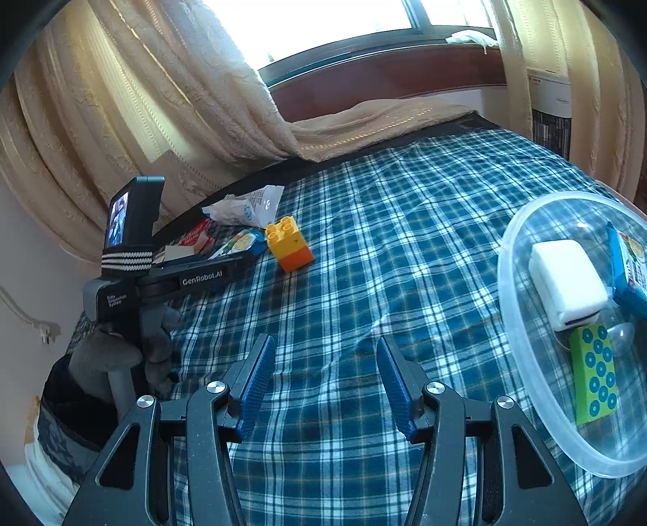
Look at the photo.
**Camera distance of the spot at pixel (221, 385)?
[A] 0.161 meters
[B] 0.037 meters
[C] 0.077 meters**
[C] 0.077 meters

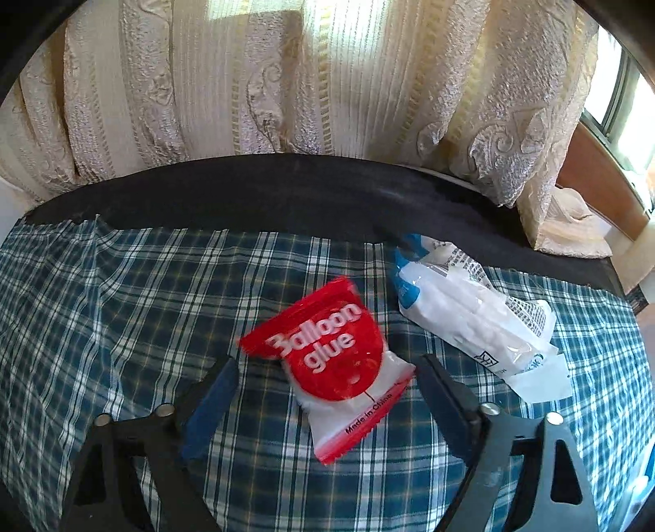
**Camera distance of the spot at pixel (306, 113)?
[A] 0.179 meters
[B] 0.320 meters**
[A] 0.179 meters

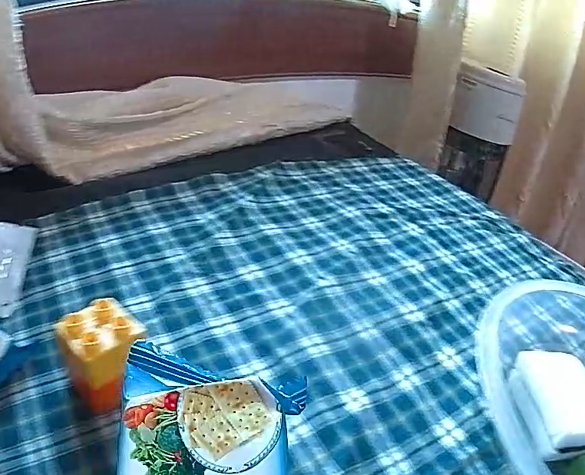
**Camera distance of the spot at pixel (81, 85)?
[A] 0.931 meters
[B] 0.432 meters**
[B] 0.432 meters

